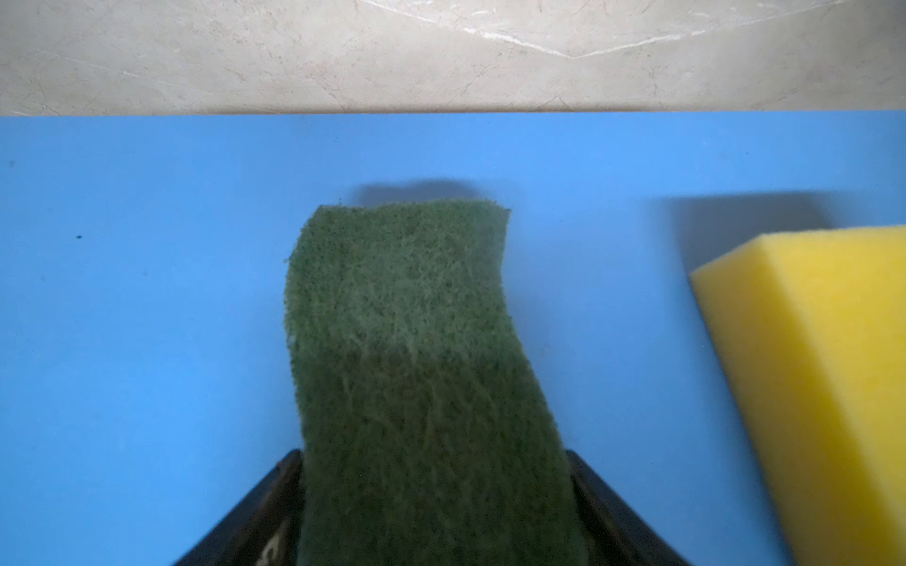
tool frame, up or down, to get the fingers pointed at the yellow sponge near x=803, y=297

up

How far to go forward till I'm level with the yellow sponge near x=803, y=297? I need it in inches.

roughly 0.6 in

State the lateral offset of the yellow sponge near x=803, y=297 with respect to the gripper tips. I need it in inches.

4.2 in right

